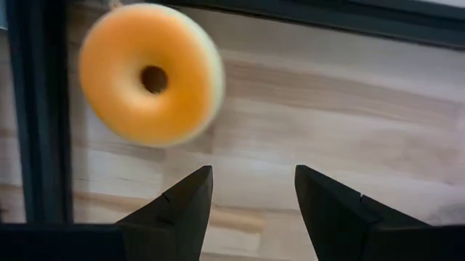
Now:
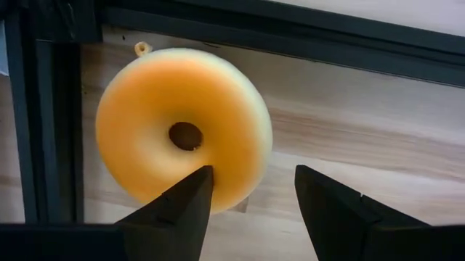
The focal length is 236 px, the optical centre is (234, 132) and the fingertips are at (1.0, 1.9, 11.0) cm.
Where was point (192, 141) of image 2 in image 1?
[161, 84]
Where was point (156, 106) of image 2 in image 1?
[129, 50]
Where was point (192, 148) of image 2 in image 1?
[160, 91]
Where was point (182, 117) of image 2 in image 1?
[151, 61]
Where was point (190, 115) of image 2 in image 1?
[157, 58]
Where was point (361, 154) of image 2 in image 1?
[307, 98]
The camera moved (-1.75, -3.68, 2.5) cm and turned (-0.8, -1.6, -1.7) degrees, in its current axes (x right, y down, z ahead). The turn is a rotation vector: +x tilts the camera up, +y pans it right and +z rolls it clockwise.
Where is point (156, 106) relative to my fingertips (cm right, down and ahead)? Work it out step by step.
Match in image 1: (129, 50)
Lens distortion: small
With the camera's turn undone = (129, 50) rotated by (0.8, 1.6, 1.7) degrees = (139, 44)
Parallax in y = 44 − 106 = -62 px
Pixels from centre = 44 − 132 = -88 px
Depth = (focal length × move down − pixels from centre × move ahead) / parallax = (236 × (-3.68) − (-88) × 2.5) / (-62) = (-868.48 − (-220)) / (-62) = -648.48 / (-62) = 10.5 cm
Right of the camera = (x − centre x) × depth / focal length = (156 − 234) × 10.5 / 236 = -3.5 cm
Down from the camera = (y − centre y) × depth / focal length = (106 − 132) × 10.5 / 236 = -1.2 cm
From the fingertips = (right, down, depth) − fingertips = (-3.5, -1.2, 10.5) − (1.0, 1.9, 11.0) = (-4.5, -3.1, -0.5) cm
Between the fingers? no
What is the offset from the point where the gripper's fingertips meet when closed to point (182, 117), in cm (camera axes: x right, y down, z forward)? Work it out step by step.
Match in image 1: (151, 61)
Lens distortion: small
With the camera's turn undone = (151, 61) rotated by (0.8, 1.6, 1.7) degrees = (160, 56)
Parallax in y = 56 − 117 = -61 px
Pixels from centre = 56 − 132 = -76 px
Depth = (focal length × move down − pixels from centre × move ahead) / parallax = (236 × (-3.68) − (-76) × 2.5) / (-61) = (-868.48 − (-190)) / (-61) = -678.48 / (-61) = 11.1 cm
Right of the camera = (x − centre x) × depth / focal length = (182 − 234) × 11.1 / 236 = -2.4 cm
Down from the camera = (y − centre y) × depth / focal length = (117 − 132) × 11.1 / 236 = -0.7 cm
From the fingertips = (right, down, depth) − fingertips = (-2.4, -0.7, 11.1) − (1.0, 1.9, 11.0) = (-3.4, -2.6, 0.1) cm
Between the fingers? no
